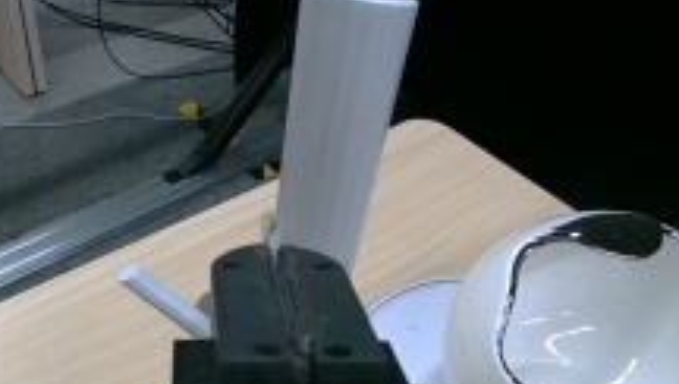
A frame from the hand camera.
### post visible?
yes

### Locate a thin white rod and estimate the distance from the camera (mm).
(158,297), 193mm

### From where this photo was taken, how far away is the point at (42,372)?
338mm.

### Let me know whether the point at (124,118) is farther from the camera than 4000mm.
no

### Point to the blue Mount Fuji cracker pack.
The camera can't see the blue Mount Fuji cracker pack from here.

